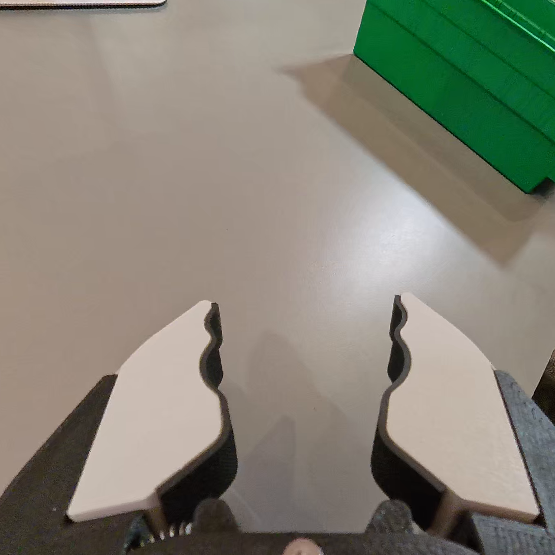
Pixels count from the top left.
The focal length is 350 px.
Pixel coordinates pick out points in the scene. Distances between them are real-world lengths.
### How far apart, point to point, are pixel 377,443 and pixel 361,360?
around 13.1 cm

### is pixel 432,120 behind pixel 361,360 depth-wise
yes

### Which has the larger distance to the camera, pixel 133,140 or pixel 287,416?
pixel 133,140

### distance from camera to pixel 79,171?
around 23.4 cm

### What's the as-the-crow-flies distance from pixel 133,140 to pixel 31,175?
around 6.8 cm

### Distance of pixel 31,175 from the lens?
around 22.3 cm

